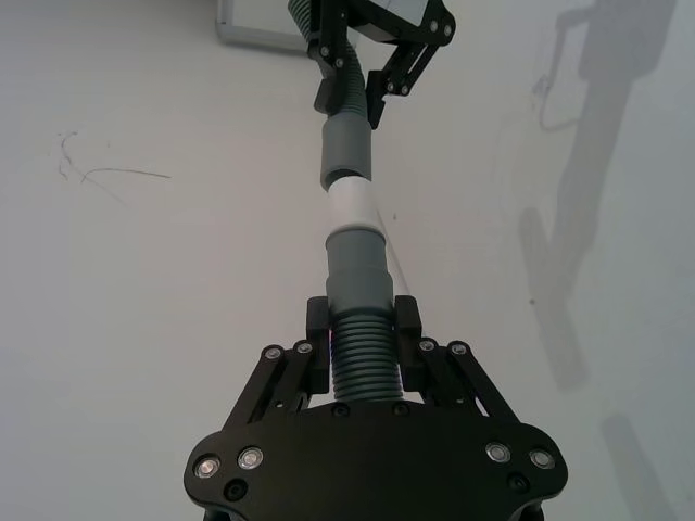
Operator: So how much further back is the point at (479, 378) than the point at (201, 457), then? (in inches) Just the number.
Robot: 1.2
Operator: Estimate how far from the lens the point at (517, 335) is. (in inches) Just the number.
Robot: 15.8
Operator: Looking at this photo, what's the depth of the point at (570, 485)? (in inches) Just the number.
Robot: 12.6
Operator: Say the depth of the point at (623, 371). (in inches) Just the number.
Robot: 11.8
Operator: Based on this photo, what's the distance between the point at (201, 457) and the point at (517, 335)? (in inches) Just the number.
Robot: 13.5
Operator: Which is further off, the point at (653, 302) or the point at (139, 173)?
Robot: point at (139, 173)
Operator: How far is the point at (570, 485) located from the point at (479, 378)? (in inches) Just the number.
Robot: 9.5
